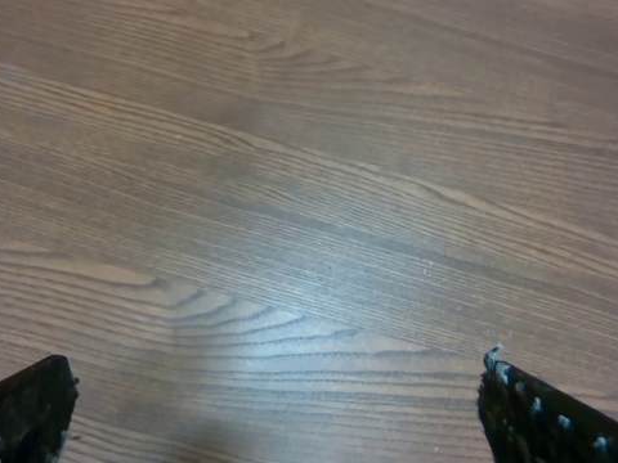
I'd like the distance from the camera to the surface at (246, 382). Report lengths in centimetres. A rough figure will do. 35
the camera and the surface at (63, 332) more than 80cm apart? nope
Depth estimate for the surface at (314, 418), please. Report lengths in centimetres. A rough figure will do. 35
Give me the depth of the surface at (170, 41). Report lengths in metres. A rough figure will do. 0.43
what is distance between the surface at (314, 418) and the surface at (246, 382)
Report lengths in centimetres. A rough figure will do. 6
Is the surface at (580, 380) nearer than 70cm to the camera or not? yep
